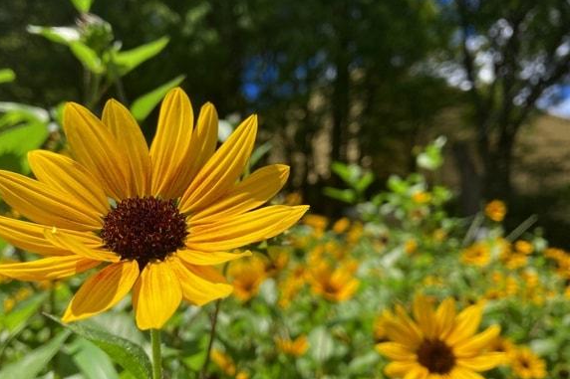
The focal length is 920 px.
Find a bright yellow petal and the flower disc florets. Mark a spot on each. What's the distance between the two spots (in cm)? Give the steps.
Bright yellow petal: at (244, 228), depth: about 20.5 cm
Flower disc florets: at (144, 229), depth: about 21.7 cm
Gap across the image: about 2.4 cm
Depth gap = 21.7 - 20.5 = 1.2 cm
Total distance = sqrt(gap across the image^2 + depth gap^2) = sqrt(2.4^2 + 1.2^2) = 2.7 cm
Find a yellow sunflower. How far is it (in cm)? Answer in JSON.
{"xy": [139, 208], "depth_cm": 22.8}
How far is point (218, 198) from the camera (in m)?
0.222
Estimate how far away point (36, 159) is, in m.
0.208
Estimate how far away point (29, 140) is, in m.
0.273
